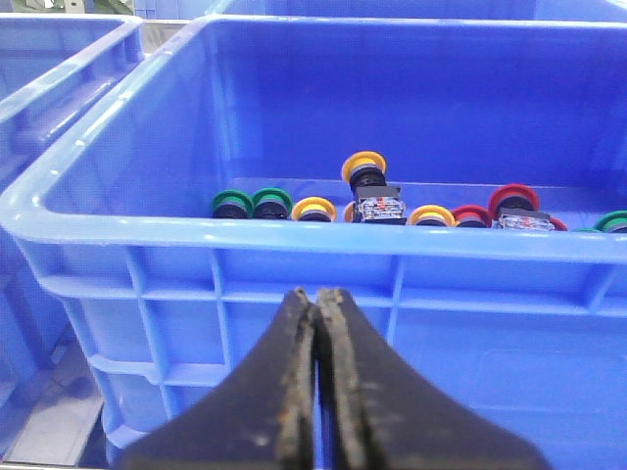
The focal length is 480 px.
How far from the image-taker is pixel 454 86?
440 millimetres

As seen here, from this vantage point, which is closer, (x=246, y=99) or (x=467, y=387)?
(x=467, y=387)

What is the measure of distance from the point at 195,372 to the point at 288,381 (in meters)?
0.14

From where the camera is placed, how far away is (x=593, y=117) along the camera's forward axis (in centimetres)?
45.3

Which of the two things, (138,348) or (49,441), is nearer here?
(138,348)

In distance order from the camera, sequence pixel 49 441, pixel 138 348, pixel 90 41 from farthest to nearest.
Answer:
pixel 90 41
pixel 49 441
pixel 138 348

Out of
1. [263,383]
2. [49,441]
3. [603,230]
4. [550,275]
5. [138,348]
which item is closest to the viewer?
[263,383]

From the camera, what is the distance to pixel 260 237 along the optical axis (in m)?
0.16

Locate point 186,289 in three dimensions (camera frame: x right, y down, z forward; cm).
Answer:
(-4.7, 2.8, 17.8)

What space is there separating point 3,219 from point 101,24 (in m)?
0.32

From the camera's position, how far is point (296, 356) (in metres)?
0.08

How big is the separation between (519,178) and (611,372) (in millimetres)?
319

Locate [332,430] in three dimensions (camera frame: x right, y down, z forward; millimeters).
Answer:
(3, 37, 83)

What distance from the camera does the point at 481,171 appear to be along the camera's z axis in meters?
0.49

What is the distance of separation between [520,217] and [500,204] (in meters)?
0.04

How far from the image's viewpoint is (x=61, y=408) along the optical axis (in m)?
0.28

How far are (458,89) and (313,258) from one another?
32.9 centimetres

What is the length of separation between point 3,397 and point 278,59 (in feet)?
1.06

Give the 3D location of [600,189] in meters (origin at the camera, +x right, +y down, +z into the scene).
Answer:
(0.291, -0.024, 0.493)

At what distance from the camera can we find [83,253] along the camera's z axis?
17.2 centimetres

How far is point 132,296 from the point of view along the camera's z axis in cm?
17.7

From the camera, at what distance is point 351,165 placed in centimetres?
40.8

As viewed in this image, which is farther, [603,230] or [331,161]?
[331,161]
